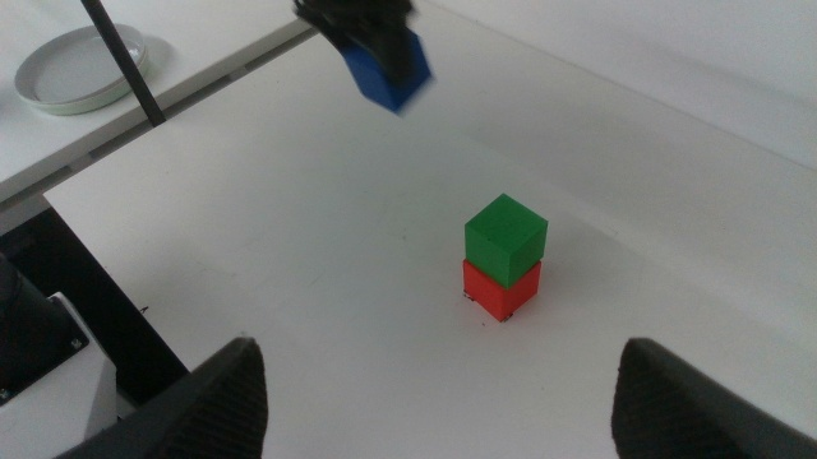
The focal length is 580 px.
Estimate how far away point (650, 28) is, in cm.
64.1
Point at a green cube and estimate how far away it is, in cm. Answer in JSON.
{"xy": [506, 231], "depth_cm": 46.2}
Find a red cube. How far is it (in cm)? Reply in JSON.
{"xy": [501, 300], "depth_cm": 50.5}
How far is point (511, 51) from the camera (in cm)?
77.9
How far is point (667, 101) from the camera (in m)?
0.682
